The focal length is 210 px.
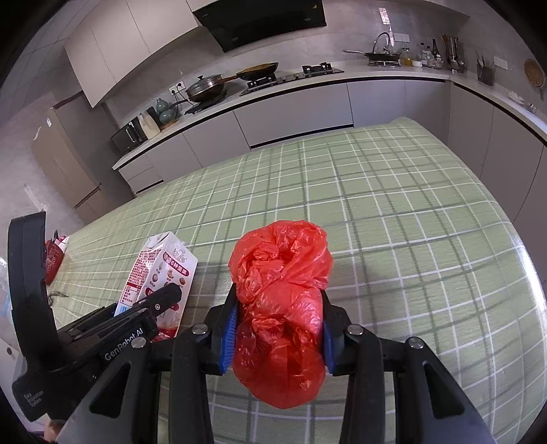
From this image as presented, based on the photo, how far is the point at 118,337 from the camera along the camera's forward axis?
0.081 meters

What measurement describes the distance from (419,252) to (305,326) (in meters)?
0.125

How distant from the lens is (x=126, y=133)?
1.352 meters

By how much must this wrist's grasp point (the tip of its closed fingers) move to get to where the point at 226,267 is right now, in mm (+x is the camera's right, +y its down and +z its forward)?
(-48, -5, 68)

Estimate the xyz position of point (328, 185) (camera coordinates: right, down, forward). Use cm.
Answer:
(6.0, -5.6, 22.8)

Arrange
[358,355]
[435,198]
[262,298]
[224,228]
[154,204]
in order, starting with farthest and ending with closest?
[154,204]
[224,228]
[435,198]
[262,298]
[358,355]

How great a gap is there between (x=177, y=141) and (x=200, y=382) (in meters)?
1.651

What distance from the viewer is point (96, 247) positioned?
1.145ft

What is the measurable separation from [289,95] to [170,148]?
3.154 feet

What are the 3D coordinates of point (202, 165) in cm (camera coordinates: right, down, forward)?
(-56.8, -54.1, 150.6)

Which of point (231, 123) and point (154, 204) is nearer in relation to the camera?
point (154, 204)

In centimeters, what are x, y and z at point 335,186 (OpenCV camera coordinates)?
(6.7, -5.4, 22.4)

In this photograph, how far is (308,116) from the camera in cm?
118.5

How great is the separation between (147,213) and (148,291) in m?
0.250

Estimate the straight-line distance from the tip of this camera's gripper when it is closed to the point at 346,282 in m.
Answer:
0.057

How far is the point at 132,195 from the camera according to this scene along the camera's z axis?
1.771 meters

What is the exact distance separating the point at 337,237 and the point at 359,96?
133.3 centimetres

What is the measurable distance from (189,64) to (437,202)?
6.684ft

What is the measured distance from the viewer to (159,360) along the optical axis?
61 mm

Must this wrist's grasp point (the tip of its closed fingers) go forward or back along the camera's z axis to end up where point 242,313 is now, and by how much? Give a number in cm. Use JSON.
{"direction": "back", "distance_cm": 3.0}

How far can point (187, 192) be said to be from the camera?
329 mm

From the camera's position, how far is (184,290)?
179mm

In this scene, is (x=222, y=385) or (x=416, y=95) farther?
(x=416, y=95)

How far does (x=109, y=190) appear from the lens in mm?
1500

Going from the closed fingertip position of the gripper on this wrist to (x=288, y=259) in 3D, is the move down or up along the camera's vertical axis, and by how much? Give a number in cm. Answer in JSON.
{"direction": "up", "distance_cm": 2.4}

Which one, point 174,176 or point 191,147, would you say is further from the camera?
point 174,176

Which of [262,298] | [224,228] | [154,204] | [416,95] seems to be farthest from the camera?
[416,95]
